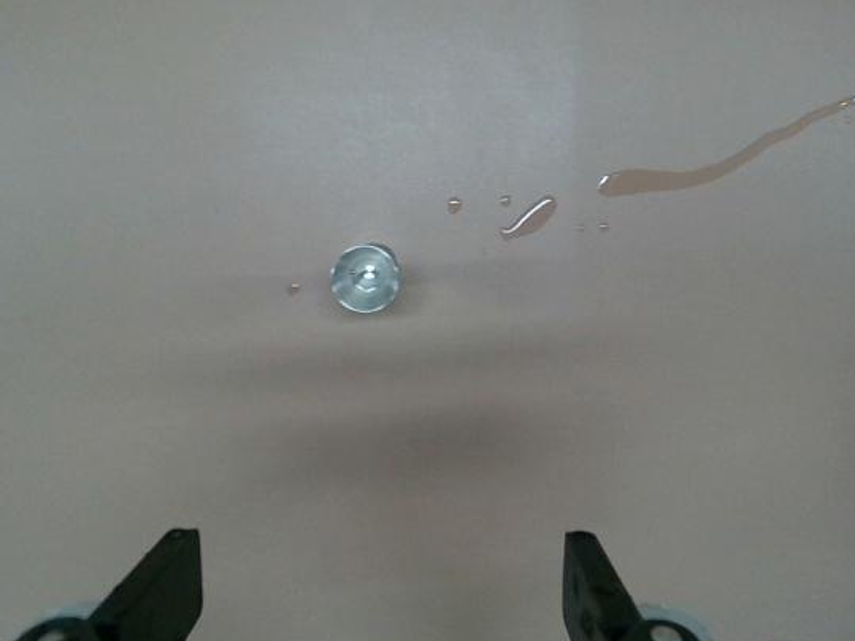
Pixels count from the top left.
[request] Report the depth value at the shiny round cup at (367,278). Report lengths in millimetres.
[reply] 546
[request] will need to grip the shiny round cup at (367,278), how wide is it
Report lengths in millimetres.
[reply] 62
